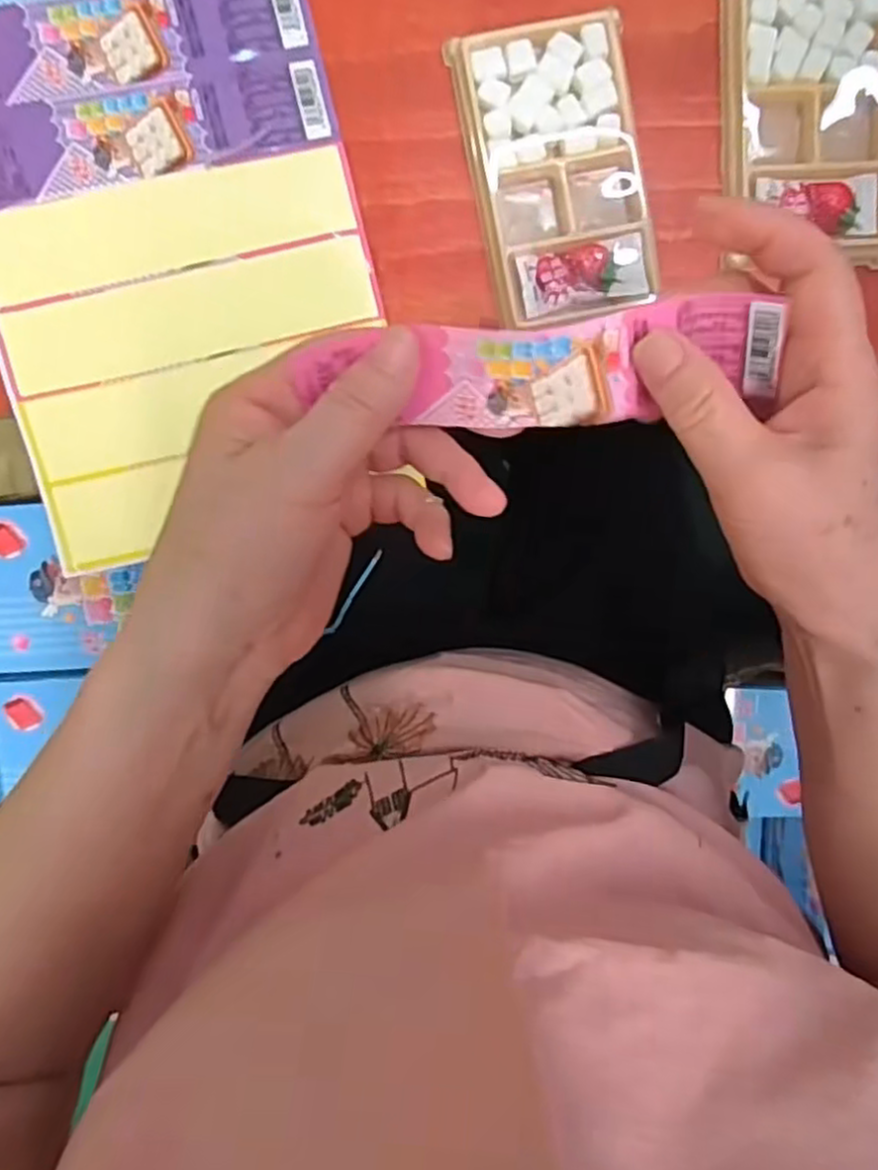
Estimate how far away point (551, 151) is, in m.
0.32
